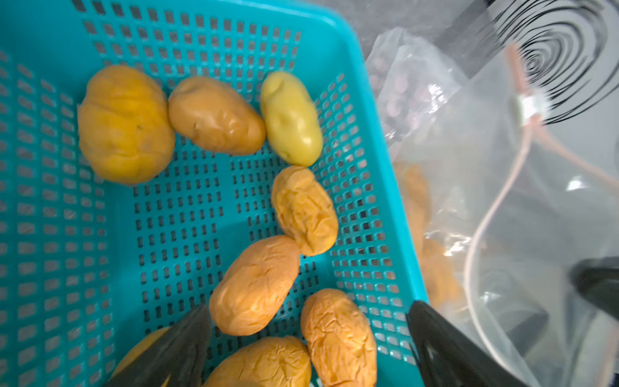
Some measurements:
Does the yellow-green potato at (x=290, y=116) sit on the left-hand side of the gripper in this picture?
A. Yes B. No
A
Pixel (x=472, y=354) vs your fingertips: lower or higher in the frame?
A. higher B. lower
B
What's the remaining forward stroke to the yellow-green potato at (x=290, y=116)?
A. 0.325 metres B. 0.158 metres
B
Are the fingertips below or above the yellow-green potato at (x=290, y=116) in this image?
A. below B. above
A
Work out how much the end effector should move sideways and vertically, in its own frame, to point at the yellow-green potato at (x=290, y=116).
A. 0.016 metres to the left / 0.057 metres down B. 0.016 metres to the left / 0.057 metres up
B
